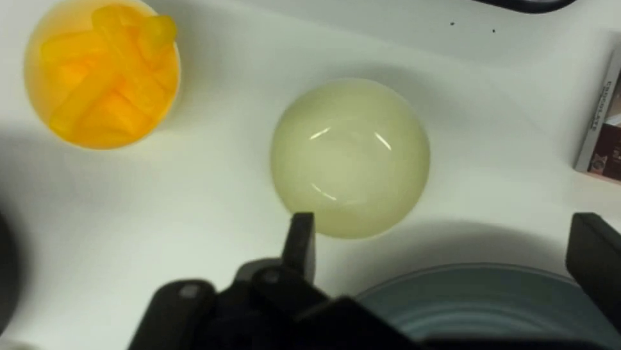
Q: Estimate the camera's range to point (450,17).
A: approximately 10.4 inches
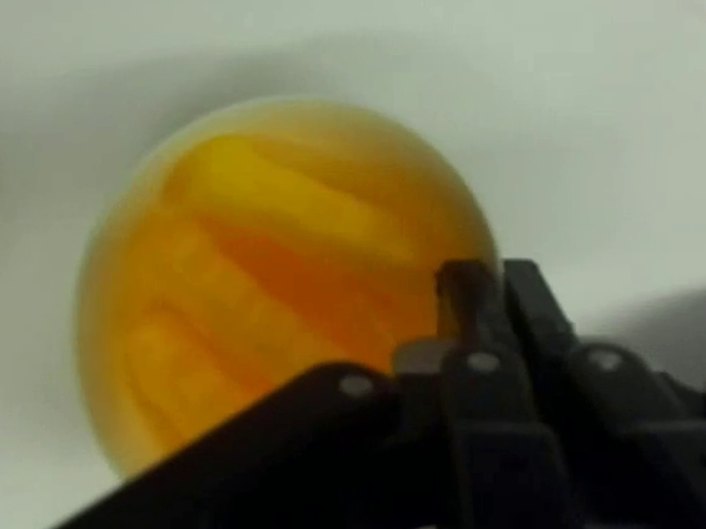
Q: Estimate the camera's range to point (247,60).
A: approximately 8.0 inches
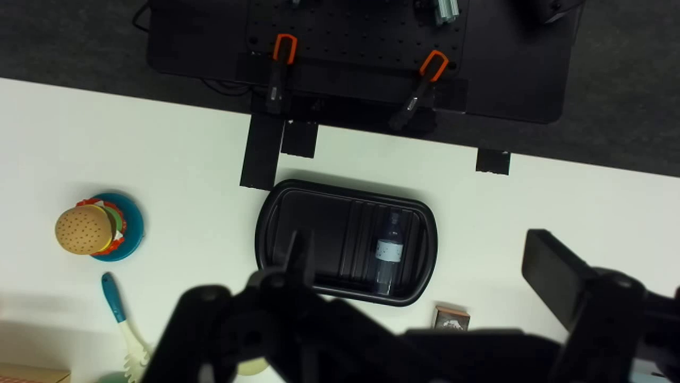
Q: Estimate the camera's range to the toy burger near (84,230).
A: approximately 20.4 inches
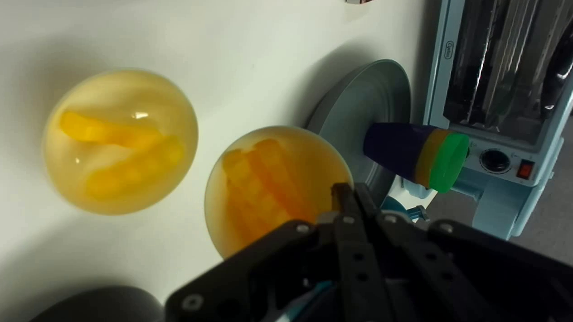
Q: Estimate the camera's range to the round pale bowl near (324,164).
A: approximately 6.5 inches
